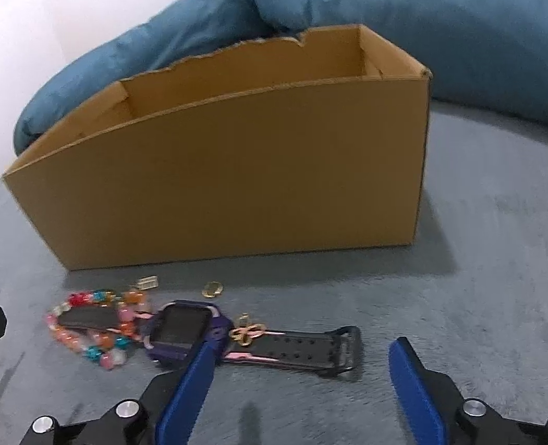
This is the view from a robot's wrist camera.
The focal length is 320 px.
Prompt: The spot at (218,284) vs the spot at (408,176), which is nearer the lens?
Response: the spot at (408,176)

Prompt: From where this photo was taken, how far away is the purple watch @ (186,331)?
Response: 16.8 cm

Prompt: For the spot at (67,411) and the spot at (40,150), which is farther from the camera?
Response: the spot at (40,150)

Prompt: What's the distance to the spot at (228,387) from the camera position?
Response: 14.7 cm

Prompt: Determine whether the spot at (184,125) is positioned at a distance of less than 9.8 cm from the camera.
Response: no

